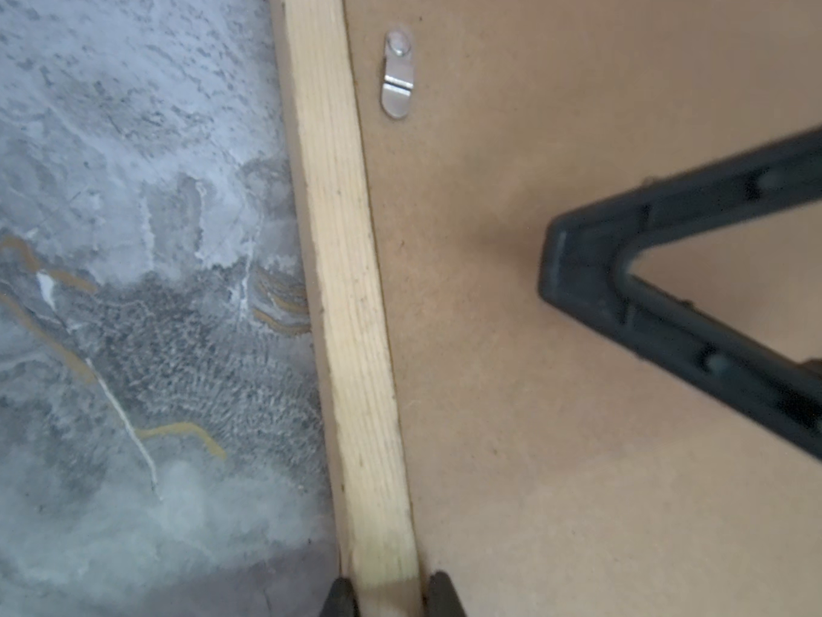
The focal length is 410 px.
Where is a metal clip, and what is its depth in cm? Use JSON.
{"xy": [399, 51], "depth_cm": 10.7}
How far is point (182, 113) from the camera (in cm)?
10.2
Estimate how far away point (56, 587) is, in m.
0.087
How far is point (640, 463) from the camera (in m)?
0.121
